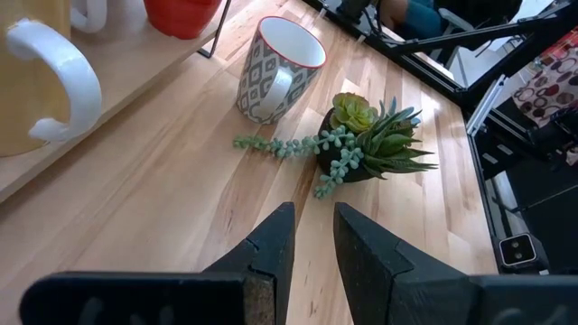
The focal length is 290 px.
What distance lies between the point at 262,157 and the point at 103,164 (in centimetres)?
15.9

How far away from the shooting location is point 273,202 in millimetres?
316

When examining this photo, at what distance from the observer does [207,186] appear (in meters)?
0.291

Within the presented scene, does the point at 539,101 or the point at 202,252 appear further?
the point at 539,101

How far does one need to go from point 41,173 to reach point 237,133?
0.605 ft

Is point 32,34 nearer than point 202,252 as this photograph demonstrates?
Yes

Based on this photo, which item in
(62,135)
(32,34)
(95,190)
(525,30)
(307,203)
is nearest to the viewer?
(32,34)

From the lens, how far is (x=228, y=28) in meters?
0.466

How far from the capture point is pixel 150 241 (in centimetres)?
23.9

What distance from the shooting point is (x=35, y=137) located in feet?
0.590

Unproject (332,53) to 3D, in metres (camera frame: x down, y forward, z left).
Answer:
(-0.223, 0.584, -0.084)

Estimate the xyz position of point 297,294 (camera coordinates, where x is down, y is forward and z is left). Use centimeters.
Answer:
(12.0, 27.0, -0.6)

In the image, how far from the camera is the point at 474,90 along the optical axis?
2.310 feet

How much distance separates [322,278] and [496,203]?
9.047 feet

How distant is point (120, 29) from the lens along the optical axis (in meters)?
0.295

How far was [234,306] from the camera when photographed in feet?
0.116

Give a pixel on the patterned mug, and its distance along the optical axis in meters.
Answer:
(275, 67), 0.297 meters

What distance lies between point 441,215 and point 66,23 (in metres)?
0.477
